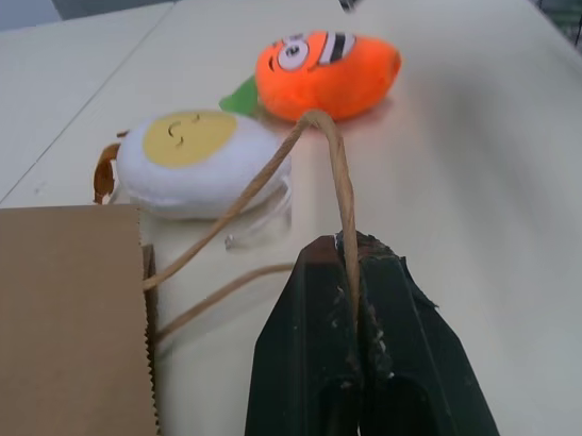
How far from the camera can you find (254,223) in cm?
21.2

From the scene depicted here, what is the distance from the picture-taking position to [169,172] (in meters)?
0.198

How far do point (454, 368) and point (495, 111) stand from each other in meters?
0.216

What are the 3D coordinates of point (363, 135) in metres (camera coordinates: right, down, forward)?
(0.042, -0.048, 0.243)

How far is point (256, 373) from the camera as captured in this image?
0.206 ft

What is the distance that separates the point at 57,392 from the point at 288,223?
0.380 ft

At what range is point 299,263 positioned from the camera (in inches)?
2.99

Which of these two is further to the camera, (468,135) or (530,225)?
(468,135)

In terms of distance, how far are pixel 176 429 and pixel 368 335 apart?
0.364 ft

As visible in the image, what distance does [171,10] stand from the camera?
0.501 meters

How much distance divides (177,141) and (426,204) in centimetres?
12.5

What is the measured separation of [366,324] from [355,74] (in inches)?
7.90

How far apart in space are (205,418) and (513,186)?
16.5 centimetres

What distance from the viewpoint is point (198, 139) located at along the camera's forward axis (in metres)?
0.207

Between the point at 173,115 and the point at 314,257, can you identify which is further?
the point at 173,115

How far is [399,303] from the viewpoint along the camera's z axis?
0.219ft

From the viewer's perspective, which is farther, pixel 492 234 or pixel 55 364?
pixel 492 234

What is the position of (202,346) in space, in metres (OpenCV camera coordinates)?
(-0.034, 0.050, 0.166)

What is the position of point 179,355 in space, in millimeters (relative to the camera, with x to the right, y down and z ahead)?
(-43, 54, 165)

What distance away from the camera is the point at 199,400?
0.152 meters

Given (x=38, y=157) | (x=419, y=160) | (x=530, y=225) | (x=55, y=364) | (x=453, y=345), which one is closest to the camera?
(x=453, y=345)

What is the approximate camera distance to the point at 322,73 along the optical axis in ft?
0.783

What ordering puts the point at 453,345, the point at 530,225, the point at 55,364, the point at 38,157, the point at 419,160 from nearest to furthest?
the point at 453,345 → the point at 55,364 → the point at 530,225 → the point at 419,160 → the point at 38,157
